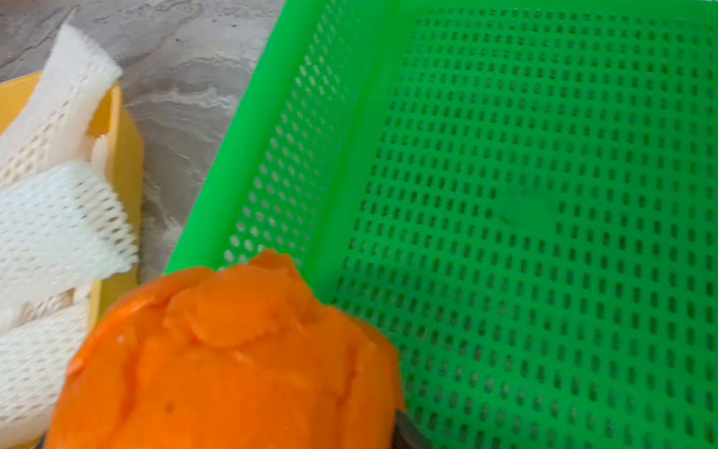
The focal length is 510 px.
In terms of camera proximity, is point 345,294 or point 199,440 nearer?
point 199,440

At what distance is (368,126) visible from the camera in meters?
0.332

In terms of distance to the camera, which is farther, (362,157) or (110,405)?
(362,157)

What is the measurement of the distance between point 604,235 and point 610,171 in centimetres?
3.4

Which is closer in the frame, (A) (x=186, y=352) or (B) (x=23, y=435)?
(A) (x=186, y=352)

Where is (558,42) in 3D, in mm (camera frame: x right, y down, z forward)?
(120, -109, 348)

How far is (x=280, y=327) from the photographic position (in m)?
0.081

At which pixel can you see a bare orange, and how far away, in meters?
[212,413], 0.068 meters

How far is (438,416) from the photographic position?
0.882 ft

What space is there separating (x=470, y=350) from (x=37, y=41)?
1.506ft

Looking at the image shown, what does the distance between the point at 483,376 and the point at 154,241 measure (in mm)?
210

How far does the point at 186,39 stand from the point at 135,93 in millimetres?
64

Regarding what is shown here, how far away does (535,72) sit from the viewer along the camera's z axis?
33.9 cm

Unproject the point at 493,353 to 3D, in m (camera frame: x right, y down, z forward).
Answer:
(0.060, 0.056, 0.281)

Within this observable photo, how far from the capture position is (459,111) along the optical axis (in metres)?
0.336

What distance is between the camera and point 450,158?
1.059 feet

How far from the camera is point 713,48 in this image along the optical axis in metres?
0.330

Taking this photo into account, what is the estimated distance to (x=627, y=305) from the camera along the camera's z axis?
0.281 metres
